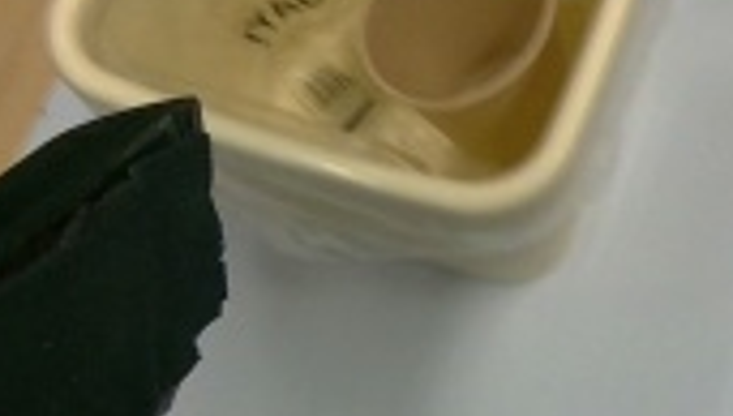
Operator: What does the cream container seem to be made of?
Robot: It seems to be made of smooth, glossy plastic or glazed ceramic.
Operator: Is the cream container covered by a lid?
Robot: No, its top is open.
Operator: Give me the range from the camera to the spot seen at (460,19). Use millimetres.
Robot: 353 mm.
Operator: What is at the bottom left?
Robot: A dark gripper finger with a ragged edge.
